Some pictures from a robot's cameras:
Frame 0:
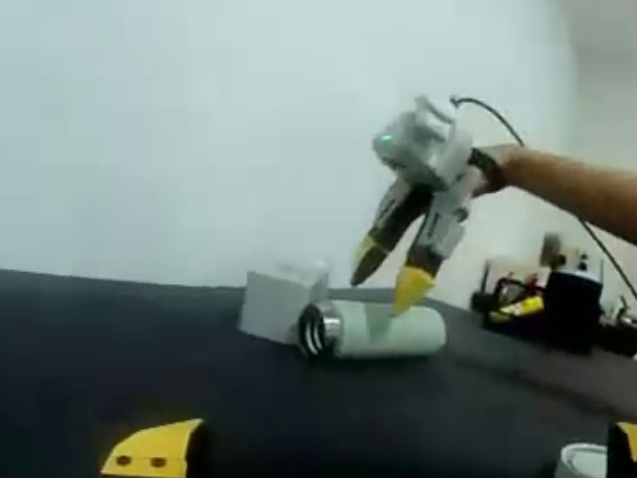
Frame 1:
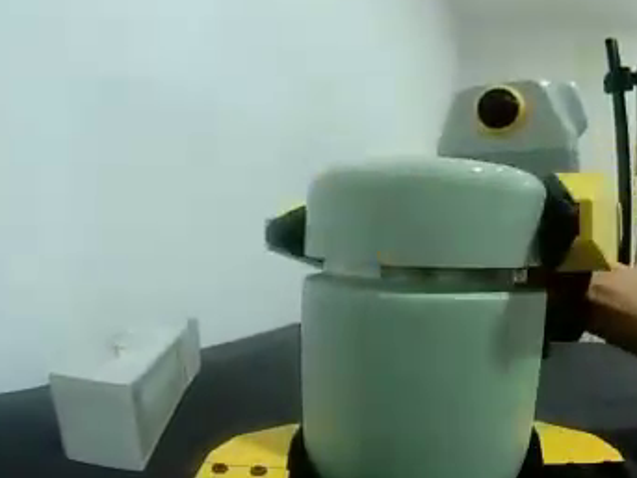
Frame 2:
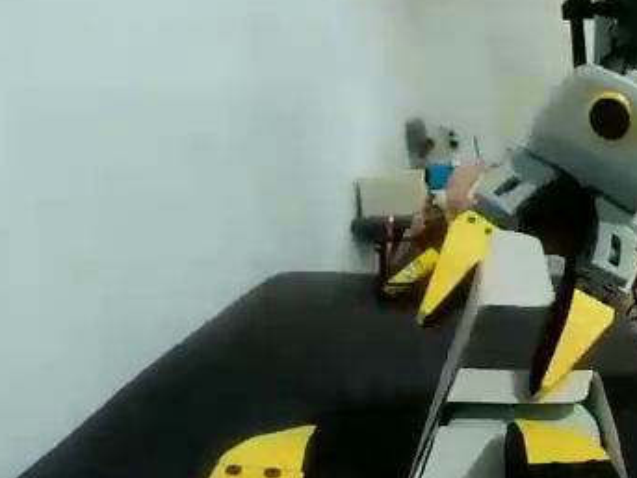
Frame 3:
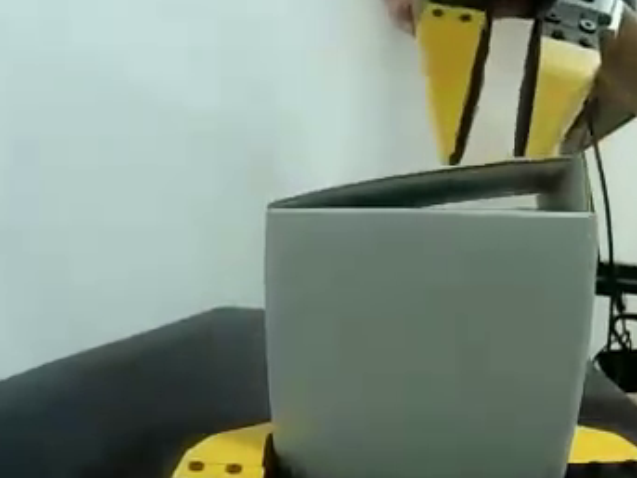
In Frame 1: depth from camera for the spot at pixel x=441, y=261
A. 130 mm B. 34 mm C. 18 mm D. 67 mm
D. 67 mm
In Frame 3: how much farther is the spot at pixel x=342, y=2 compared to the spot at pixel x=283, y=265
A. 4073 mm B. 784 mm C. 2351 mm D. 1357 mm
D. 1357 mm
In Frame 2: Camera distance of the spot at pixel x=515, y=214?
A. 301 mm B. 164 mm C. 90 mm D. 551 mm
B. 164 mm
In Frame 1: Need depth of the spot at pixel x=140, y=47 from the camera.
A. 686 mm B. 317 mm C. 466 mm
C. 466 mm
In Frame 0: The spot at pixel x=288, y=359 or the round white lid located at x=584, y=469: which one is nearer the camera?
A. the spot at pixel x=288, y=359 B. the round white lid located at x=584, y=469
B. the round white lid located at x=584, y=469
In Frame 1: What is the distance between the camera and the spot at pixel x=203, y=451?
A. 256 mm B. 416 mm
A. 256 mm
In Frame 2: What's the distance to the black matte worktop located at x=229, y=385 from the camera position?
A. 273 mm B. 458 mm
B. 458 mm
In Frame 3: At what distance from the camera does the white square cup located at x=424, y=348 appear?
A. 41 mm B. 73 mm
B. 73 mm
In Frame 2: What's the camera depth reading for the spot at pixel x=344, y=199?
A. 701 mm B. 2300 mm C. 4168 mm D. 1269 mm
D. 1269 mm
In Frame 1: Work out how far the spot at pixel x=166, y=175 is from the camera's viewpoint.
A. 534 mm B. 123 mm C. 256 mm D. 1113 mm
A. 534 mm
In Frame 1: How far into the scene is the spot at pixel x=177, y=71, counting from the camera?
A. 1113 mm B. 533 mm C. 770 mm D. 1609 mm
B. 533 mm
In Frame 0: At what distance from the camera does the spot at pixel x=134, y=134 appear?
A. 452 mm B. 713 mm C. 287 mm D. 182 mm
A. 452 mm
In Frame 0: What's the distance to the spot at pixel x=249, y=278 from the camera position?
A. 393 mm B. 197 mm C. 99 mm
A. 393 mm
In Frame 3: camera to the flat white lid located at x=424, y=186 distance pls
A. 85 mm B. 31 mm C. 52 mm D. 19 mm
A. 85 mm
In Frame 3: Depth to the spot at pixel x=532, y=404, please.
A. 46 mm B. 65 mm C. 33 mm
B. 65 mm
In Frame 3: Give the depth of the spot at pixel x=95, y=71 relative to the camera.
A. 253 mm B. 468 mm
B. 468 mm
